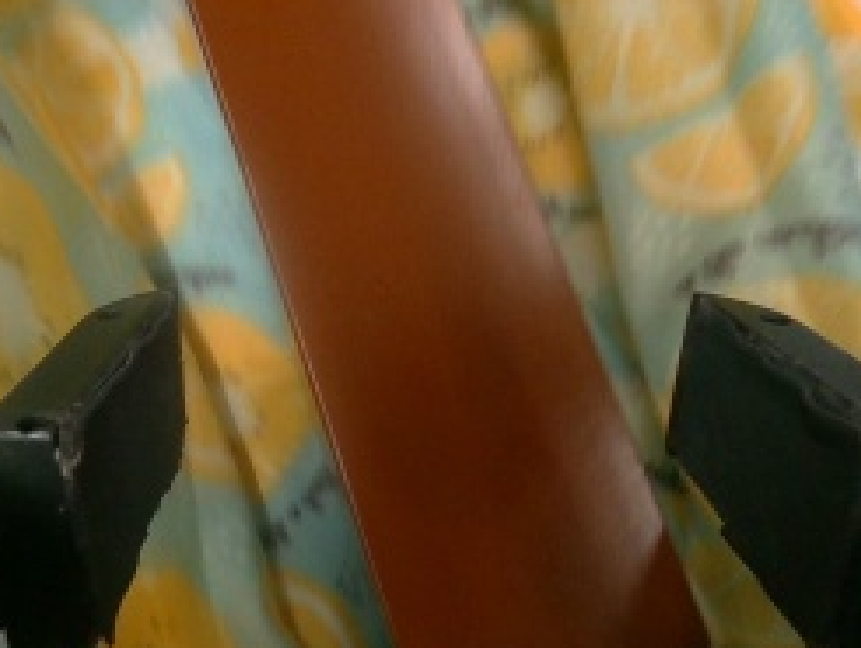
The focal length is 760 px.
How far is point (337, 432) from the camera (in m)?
0.124
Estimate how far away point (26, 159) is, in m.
0.127
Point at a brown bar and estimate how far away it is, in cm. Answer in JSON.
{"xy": [435, 324], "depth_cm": 12.8}
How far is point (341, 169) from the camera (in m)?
0.132
